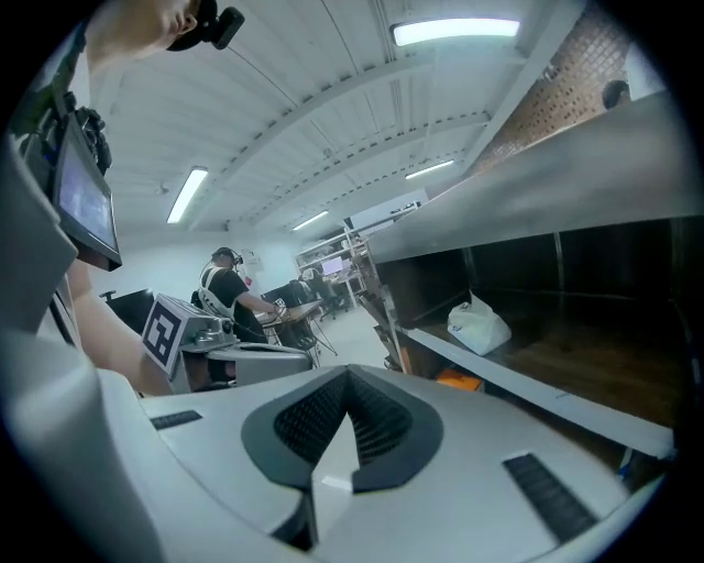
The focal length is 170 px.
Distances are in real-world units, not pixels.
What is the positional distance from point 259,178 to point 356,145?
1593 millimetres

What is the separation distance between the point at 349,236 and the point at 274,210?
1763mm

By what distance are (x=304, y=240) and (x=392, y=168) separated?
2.802 meters

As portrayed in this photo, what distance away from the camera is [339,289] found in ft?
12.305

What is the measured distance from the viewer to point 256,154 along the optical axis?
1528mm

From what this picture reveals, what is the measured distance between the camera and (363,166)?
2683 mm

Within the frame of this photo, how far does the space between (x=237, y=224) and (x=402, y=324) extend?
398.0cm

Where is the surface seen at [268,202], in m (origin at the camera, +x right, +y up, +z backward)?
(-1.682, 1.588, -2.977)

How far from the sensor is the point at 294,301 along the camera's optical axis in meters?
2.682

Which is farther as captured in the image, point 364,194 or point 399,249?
point 364,194

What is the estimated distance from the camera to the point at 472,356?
276 mm

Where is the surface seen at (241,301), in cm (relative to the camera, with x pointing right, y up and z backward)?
(-88.5, -16.6, -118.1)

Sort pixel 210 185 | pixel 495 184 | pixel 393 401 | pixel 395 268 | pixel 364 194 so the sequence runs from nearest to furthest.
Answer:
1. pixel 393 401
2. pixel 495 184
3. pixel 395 268
4. pixel 210 185
5. pixel 364 194

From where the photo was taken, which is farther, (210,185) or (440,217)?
(210,185)

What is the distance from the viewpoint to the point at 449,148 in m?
2.533

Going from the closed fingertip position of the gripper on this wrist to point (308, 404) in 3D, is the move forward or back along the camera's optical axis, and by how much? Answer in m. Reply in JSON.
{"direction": "back", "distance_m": 0.035}

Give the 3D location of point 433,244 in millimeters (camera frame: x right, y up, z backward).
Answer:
(127, 57, -239)

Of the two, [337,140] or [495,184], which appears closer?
[495,184]

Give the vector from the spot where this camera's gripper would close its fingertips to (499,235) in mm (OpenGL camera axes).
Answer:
(162, 101, -30)

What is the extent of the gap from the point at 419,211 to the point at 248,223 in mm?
4176

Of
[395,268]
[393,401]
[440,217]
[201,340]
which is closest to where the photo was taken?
[393,401]

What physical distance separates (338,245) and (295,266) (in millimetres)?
1210

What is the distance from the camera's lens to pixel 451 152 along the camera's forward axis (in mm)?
2664

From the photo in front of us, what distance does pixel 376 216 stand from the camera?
3811 millimetres

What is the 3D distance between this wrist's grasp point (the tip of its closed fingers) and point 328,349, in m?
2.374

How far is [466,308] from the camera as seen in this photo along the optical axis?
0.353 meters

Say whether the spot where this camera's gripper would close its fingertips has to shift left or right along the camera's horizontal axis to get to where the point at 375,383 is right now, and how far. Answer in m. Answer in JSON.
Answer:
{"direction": "right", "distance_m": 0.020}
